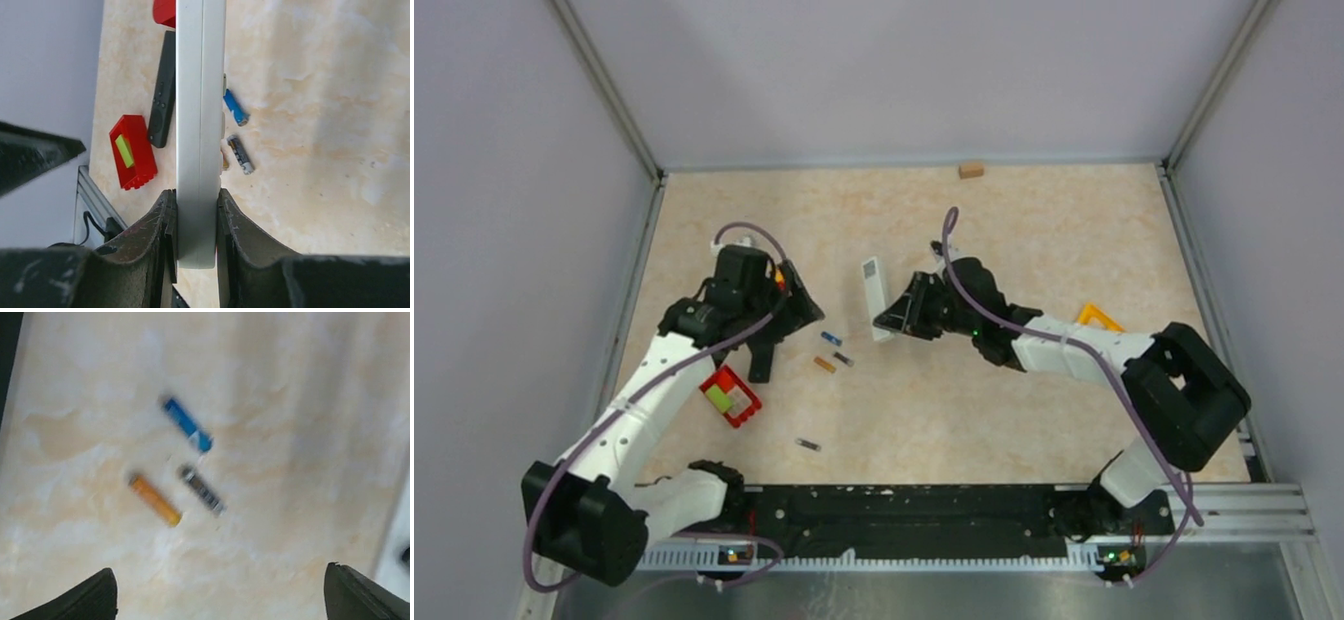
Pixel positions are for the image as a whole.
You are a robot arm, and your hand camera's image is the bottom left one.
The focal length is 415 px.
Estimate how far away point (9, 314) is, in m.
0.21
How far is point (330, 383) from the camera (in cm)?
31.8
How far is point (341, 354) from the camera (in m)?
0.31
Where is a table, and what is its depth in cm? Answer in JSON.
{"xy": [293, 405], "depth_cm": 30.9}
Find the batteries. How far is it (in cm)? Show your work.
Pixel: (202, 490)
Opposite edges: (182, 467), (221, 513)
Size in the image = √((221 − 182)² + (513 − 467)²) = 60 px
Real size ≈ 4.4 cm
Depth = focal length × real size / size in the image = 415 × 4.4 / 60 = 30.4 cm
